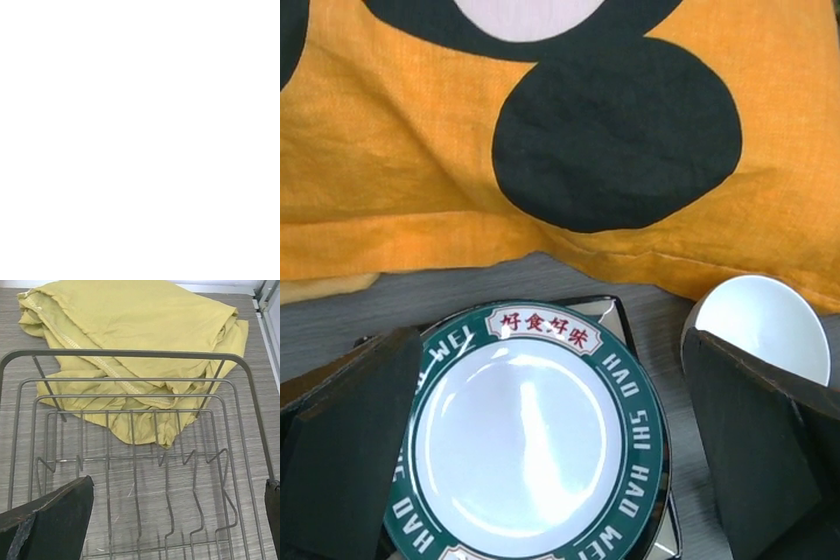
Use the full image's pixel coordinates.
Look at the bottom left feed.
> How far ahead along the tool axis is the dish rack seen at (122, 353) from the TCP? Measure in centimetres.
18.3 cm
> How far across, left or right, is the dish rack seen at (122, 353) from the jaws? Measure in centimetres.
left by 5.9 cm
